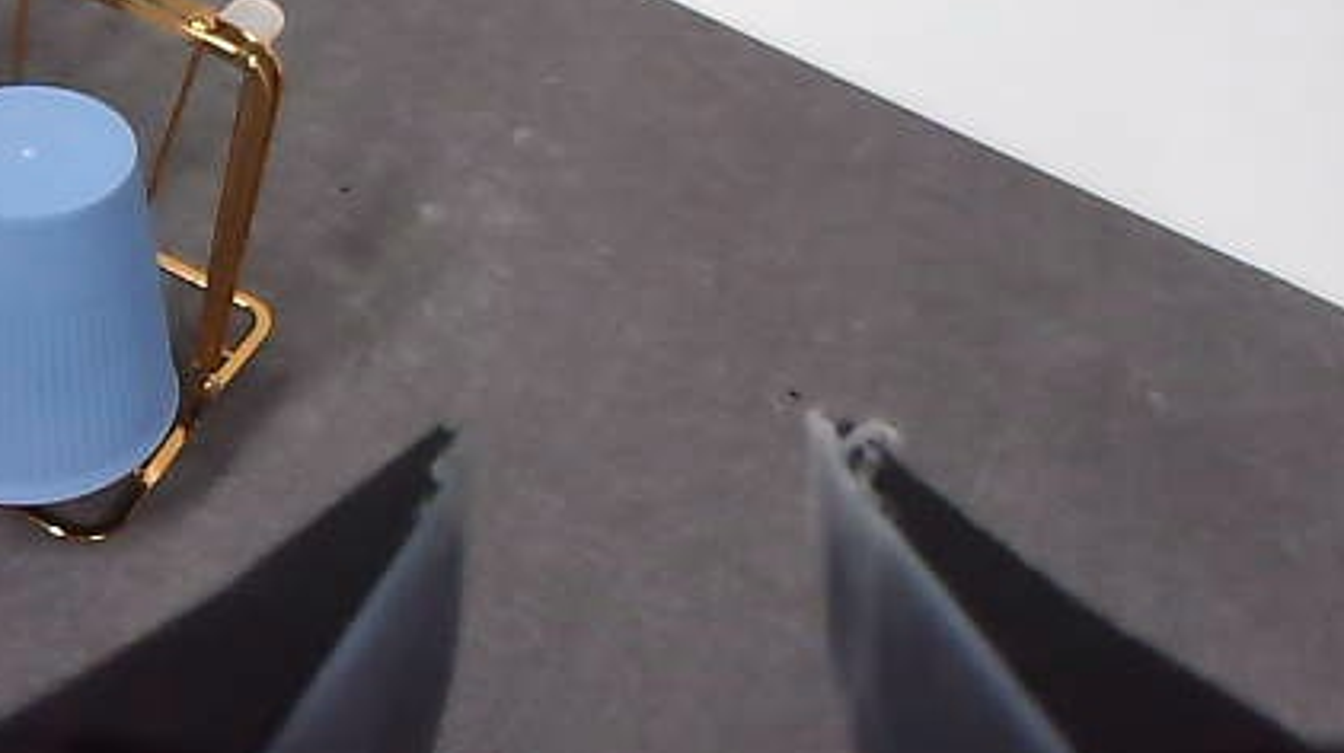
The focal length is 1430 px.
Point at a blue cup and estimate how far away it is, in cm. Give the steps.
Location: (36, 362)
Edge pixels: (36, 87), (36, 502)
Apparent span = 502 - 87 = 415 px
Real span ~ 12.7 cm
Distance from the camera = focal length * real span / apparent span = 1430 * 12.7 / 415 = 43.8 cm
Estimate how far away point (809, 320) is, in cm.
69.7
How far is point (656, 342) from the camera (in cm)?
64.6
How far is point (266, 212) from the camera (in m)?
0.62
